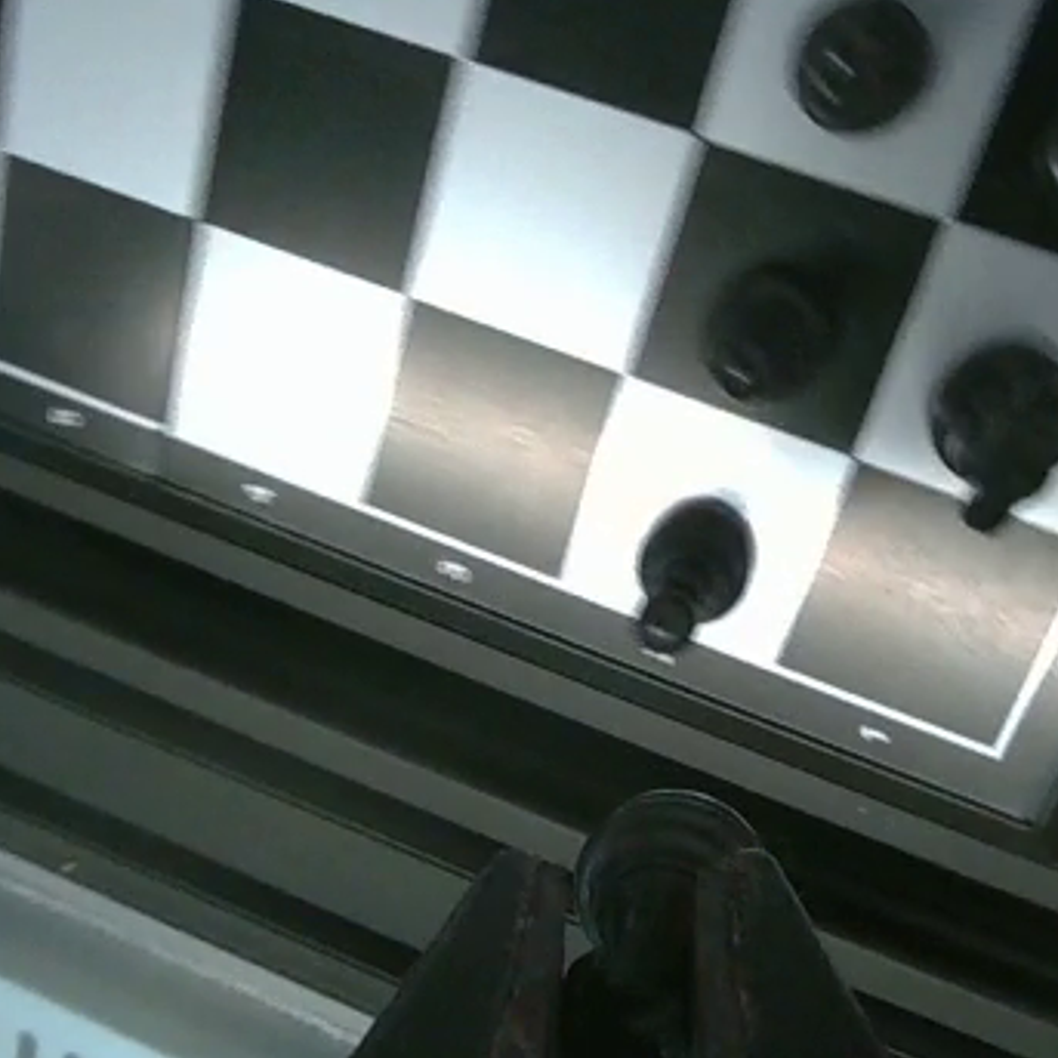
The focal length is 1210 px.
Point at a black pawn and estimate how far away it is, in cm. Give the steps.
Position in the image: (1004, 405)
Opposite edges: (951, 374), (1047, 479)
Apparent size = √((1047 − 951)² + (479 − 374)²) = 142 px
True size ≈ 1.7 cm
Depth = focal length × true size ÷ apparent size = 1210 × 1.7 ÷ 142 = 14.5 cm
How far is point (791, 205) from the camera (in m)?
0.15
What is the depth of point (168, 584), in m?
0.22
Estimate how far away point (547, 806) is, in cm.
20.6
